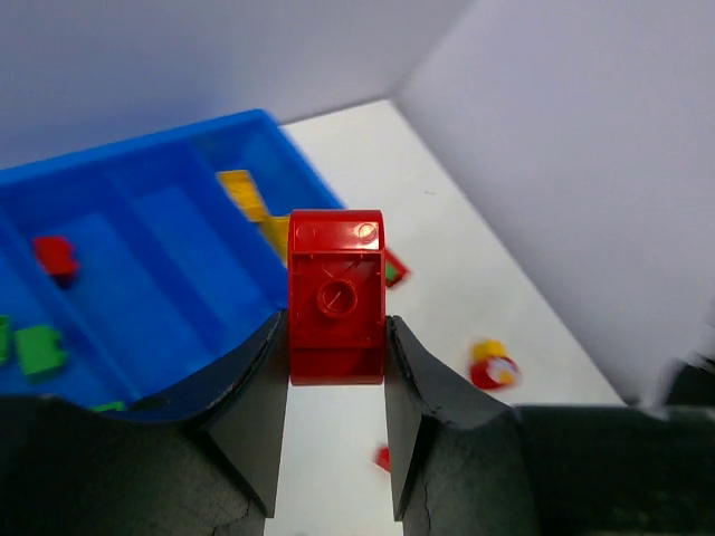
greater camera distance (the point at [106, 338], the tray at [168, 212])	tray at [168, 212]
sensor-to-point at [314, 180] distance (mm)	452
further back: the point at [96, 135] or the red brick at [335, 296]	point at [96, 135]
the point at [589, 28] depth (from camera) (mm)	599
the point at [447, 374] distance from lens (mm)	93
